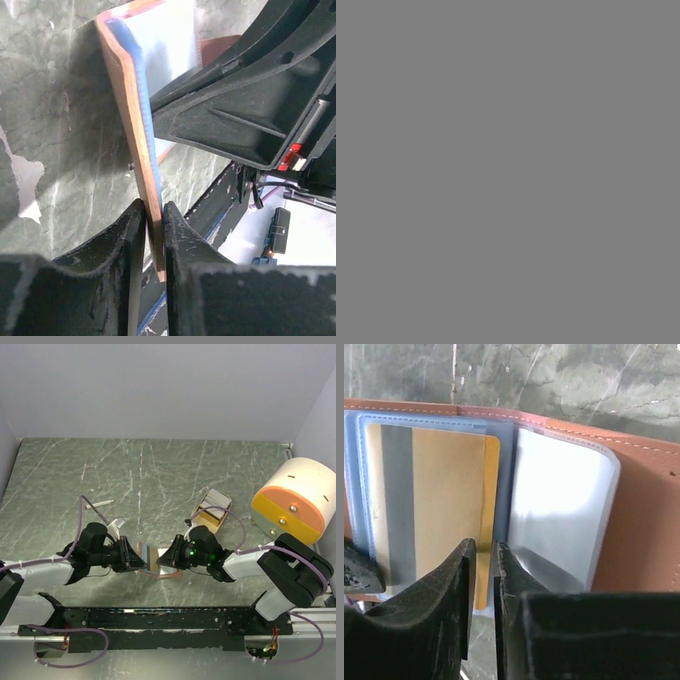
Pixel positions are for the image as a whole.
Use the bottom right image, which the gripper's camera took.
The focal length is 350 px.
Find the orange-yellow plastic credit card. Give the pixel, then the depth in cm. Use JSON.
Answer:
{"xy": [444, 490], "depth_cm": 14.3}

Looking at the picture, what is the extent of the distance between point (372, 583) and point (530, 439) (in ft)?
0.33

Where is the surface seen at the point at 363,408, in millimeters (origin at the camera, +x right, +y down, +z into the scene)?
(-60, -41, 135)

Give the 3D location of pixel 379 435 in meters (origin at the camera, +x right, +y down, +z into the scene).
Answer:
(-0.053, -0.031, 0.134)

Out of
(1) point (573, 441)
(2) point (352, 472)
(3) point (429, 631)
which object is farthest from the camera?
(2) point (352, 472)

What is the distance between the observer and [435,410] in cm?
14.2

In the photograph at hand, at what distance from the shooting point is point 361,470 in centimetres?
14.2

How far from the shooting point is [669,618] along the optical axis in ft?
0.11

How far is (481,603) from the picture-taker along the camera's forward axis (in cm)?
16.8

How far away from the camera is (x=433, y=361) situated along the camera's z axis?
0.19 meters

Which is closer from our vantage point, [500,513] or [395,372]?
[500,513]

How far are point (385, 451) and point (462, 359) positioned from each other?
0.07 m

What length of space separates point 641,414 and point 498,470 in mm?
58

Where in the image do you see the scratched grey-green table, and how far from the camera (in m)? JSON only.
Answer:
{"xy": [598, 363], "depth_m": 0.114}

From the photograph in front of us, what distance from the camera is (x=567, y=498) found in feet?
0.39

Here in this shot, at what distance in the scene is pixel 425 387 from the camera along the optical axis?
20.6 cm

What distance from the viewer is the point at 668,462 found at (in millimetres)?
99

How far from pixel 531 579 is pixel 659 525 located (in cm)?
4.2

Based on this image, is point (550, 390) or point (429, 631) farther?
point (550, 390)
